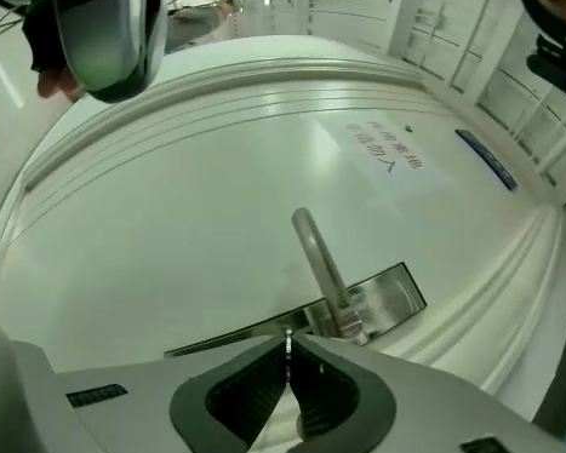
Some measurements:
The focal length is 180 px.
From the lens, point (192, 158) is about 34.3 centimetres away.
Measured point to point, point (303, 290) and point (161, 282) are 19.1 centimetres apart.
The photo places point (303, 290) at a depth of 21.6 centimetres.
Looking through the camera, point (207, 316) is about 19.5 centimetres away.
